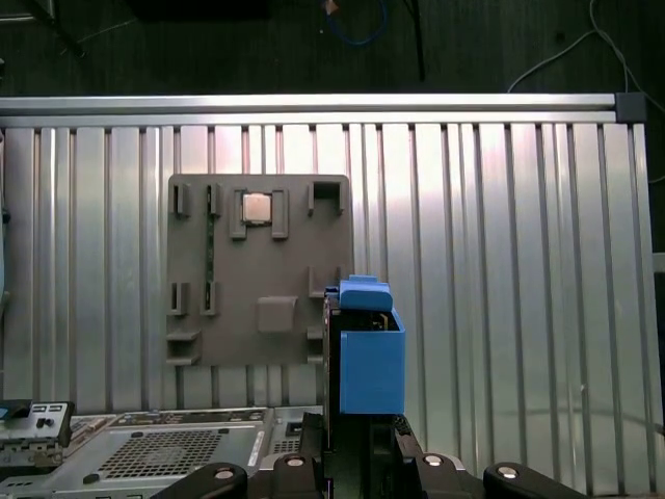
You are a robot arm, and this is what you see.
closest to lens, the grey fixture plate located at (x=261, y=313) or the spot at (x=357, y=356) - The spot at (x=357, y=356)
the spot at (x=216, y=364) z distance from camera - 45.8 cm
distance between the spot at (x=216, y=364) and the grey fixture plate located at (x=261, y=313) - 16.6 cm
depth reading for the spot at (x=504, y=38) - 137.6 cm
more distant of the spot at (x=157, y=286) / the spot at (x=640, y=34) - The spot at (x=640, y=34)
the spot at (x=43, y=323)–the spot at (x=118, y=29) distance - 121.1 cm
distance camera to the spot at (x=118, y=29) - 129.7 cm
